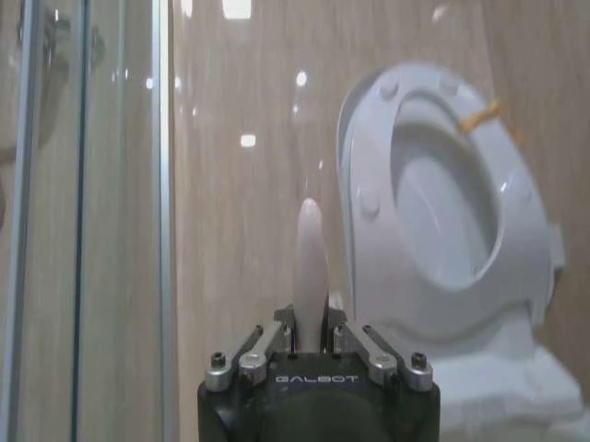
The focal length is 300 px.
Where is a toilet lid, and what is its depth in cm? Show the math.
Location: (420, 223)
Opposite edges: (344, 210), (536, 189)
Size in pixels = √((536 - 344)² + (210 - 189)²) = 193 px
Actual size ≈ 37.3 cm
Distance = focal length × actual size / size in pixels = 300 × 37.3 / 193 = 58.0 cm
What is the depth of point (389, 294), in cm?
51.6
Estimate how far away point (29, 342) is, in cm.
34.9
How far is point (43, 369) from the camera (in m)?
0.363
